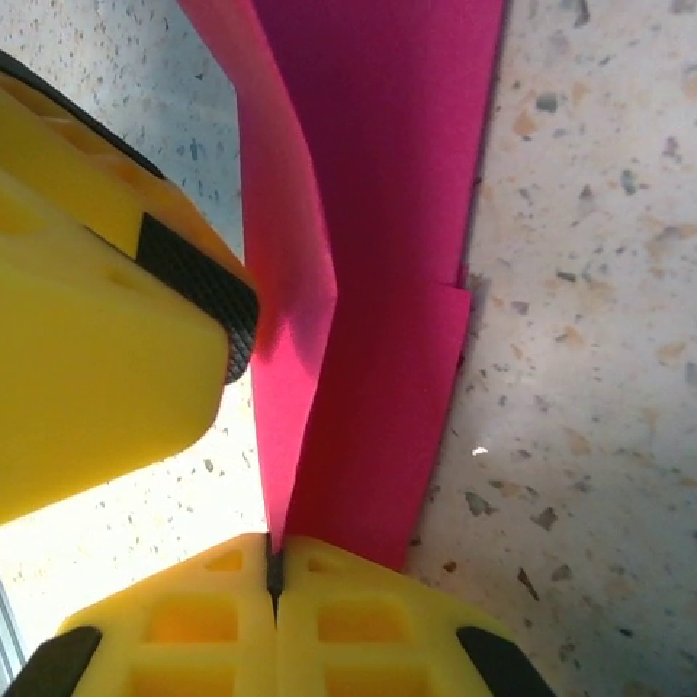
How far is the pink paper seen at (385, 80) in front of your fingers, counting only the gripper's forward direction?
Something like 3 cm.
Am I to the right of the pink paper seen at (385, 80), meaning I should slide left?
No.
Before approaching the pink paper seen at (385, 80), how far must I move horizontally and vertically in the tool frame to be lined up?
You'd move 2 cm right and 7 cm up.
